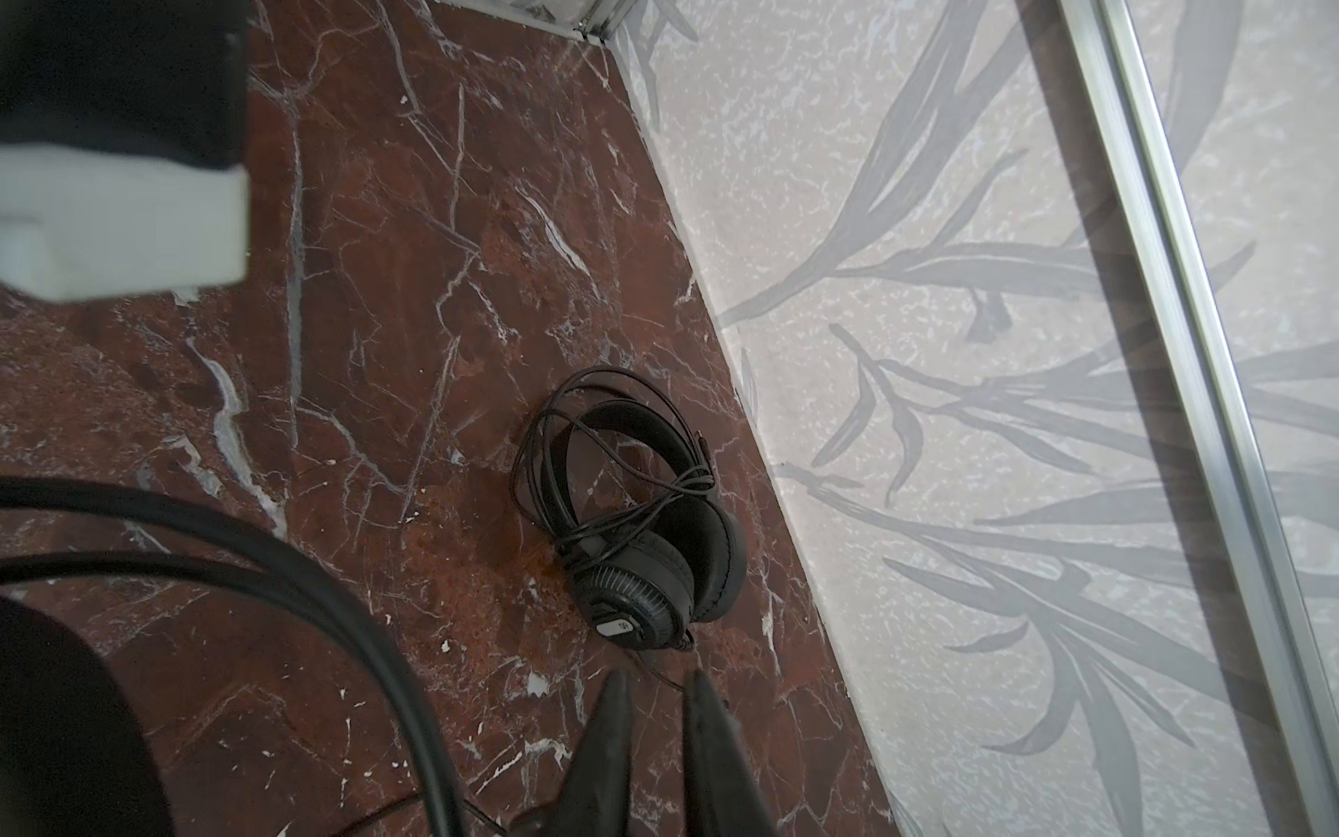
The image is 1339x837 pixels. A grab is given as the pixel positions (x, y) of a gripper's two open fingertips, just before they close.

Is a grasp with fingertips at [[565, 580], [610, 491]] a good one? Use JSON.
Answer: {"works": true}

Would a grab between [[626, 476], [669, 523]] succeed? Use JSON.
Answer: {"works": true}

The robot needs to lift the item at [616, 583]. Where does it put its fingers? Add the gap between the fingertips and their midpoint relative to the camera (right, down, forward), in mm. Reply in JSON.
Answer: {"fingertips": [[612, 489], [656, 520]], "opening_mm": 51, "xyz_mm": [-14, 65, 389]}

